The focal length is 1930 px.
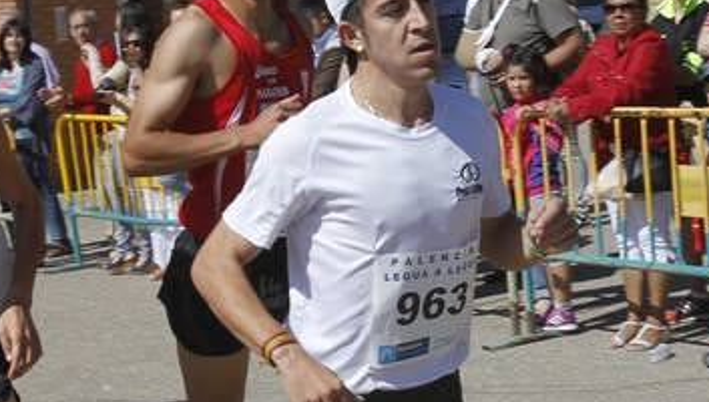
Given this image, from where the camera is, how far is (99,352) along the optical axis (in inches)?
429

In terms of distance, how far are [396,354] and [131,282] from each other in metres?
9.59

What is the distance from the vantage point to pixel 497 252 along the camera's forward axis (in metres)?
4.60

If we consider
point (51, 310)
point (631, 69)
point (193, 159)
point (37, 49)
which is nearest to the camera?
point (193, 159)

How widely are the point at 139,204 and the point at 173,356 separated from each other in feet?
10.6

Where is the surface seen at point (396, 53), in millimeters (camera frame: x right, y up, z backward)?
(89, 310, -4068)

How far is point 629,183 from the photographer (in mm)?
9695

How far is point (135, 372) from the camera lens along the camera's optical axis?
10216mm

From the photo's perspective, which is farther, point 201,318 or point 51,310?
point 51,310

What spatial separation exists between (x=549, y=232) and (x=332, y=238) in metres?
0.61

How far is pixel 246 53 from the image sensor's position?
5.93 m

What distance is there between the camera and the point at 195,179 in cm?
603

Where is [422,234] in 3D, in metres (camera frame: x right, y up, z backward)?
(0.15, -0.07, -4.10)

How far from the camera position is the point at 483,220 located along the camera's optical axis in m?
4.53

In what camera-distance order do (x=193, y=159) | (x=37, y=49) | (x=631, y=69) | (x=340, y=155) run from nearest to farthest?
(x=340, y=155) → (x=193, y=159) → (x=631, y=69) → (x=37, y=49)

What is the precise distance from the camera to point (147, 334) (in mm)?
11388

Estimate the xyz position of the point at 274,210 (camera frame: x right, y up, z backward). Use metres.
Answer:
(-0.17, -0.02, -4.11)

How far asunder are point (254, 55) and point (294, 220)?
1858 millimetres

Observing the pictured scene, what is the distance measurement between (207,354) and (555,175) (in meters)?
4.58

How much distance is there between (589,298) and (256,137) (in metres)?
6.43

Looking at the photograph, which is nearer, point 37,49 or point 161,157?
point 161,157

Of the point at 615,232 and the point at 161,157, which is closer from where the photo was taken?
the point at 161,157

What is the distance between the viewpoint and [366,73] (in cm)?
416
